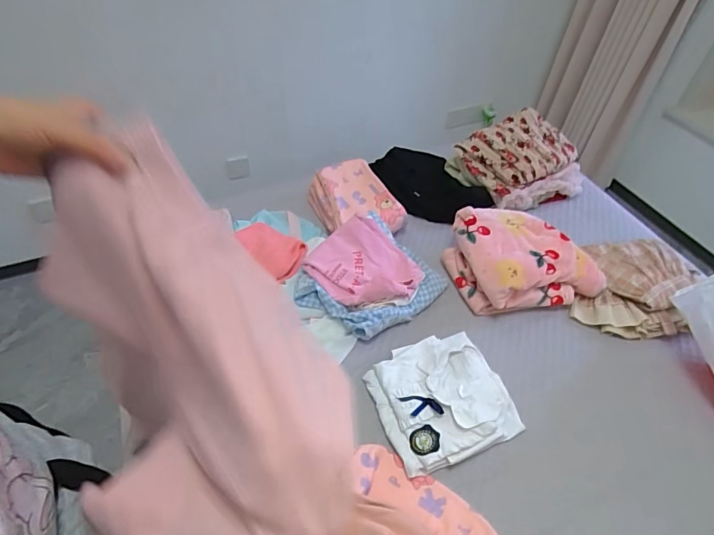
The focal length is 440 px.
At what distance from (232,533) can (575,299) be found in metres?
0.989

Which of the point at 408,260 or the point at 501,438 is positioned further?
the point at 408,260

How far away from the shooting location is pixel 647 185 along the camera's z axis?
1.949 meters

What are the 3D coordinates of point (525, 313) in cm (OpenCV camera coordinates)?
(40.4, 11.1, 104.8)

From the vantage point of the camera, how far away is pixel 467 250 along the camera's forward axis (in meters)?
1.036

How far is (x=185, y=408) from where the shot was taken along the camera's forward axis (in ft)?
1.144

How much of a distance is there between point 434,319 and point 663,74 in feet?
5.237

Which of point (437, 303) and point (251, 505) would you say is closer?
point (251, 505)

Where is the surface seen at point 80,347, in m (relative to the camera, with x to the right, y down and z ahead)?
(-0.955, 0.276, 1.532)

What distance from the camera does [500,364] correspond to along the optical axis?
0.973m

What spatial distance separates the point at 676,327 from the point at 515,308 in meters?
0.360

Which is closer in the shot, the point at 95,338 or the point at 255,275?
the point at 255,275

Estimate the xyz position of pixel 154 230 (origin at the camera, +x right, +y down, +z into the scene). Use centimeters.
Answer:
(-14.6, -2.6, 31.8)

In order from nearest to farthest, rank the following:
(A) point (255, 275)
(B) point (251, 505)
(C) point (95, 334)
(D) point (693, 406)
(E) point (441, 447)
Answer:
(B) point (251, 505) → (A) point (255, 275) → (E) point (441, 447) → (D) point (693, 406) → (C) point (95, 334)

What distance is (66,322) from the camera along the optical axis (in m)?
1.604

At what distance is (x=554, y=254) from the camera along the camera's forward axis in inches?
40.13

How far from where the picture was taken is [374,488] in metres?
0.774

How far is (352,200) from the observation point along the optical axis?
1.166 metres

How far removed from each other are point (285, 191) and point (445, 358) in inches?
27.50

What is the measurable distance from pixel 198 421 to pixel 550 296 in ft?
2.984

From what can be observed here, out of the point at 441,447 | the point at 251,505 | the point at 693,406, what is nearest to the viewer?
the point at 251,505

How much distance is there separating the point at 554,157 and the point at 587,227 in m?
0.275

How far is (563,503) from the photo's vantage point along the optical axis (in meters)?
0.795
